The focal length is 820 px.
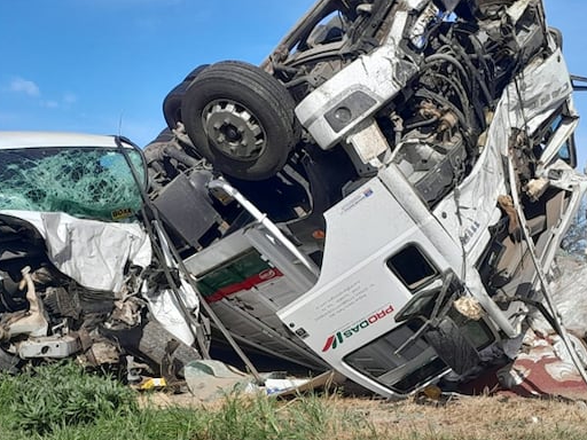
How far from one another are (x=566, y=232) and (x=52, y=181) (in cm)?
403

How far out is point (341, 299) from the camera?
5.26 m

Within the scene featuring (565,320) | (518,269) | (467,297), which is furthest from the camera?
(565,320)

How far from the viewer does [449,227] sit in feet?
17.0

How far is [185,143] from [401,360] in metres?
2.40

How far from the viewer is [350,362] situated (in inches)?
214

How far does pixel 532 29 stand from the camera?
6201 mm

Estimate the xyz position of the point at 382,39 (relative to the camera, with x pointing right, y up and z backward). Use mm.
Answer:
(604, 1229, -5586)

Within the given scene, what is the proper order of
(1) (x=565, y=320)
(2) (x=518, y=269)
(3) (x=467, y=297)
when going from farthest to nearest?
(1) (x=565, y=320)
(2) (x=518, y=269)
(3) (x=467, y=297)

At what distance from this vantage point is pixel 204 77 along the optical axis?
17.9 ft

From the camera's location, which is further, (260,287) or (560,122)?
(560,122)

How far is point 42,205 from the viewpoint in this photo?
5996 millimetres

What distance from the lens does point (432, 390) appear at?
19.1 feet

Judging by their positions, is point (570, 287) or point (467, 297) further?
point (570, 287)

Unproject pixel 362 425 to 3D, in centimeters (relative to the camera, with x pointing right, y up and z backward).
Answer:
(39, -115, -461)

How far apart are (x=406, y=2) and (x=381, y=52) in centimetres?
43

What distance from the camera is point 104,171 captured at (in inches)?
251

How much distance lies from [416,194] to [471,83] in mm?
1113

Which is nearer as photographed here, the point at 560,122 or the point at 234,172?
the point at 234,172

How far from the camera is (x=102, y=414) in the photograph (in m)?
4.55

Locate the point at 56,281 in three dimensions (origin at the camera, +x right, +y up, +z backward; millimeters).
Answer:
(-1660, -430, -5682)

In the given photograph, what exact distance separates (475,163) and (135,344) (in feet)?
8.89

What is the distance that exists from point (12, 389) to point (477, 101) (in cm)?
366
